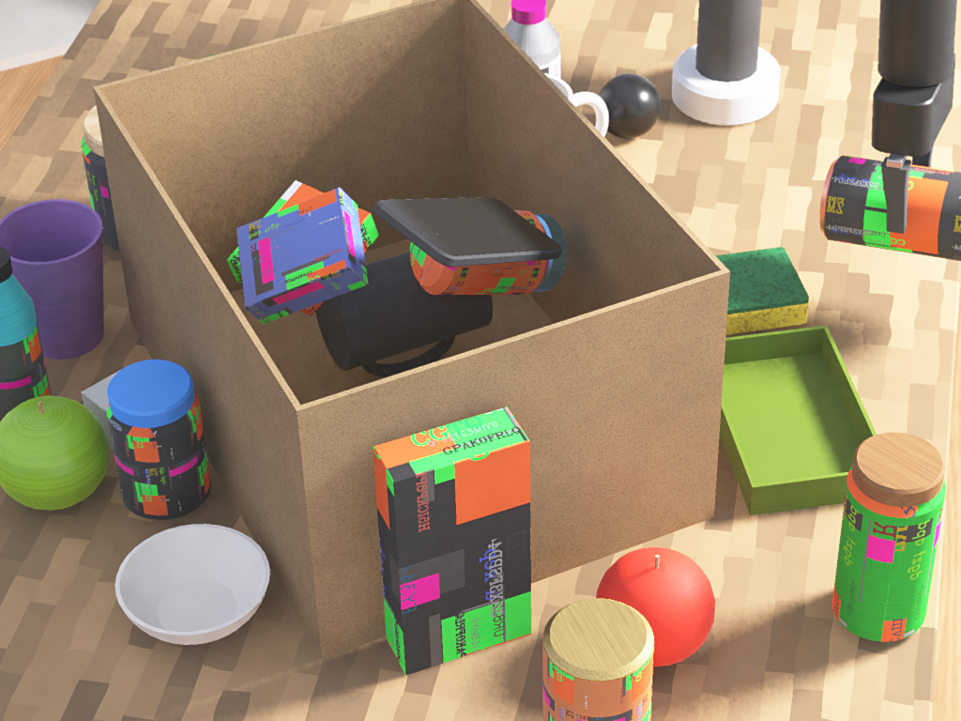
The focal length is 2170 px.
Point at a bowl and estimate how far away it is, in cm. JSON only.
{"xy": [192, 583], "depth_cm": 149.5}
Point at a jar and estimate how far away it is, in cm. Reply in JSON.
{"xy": [889, 536], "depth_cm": 137.5}
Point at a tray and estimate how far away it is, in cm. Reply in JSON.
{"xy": [790, 419], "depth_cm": 161.2}
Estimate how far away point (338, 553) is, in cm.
139.1
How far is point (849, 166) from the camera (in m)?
1.643
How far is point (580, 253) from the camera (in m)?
1.610
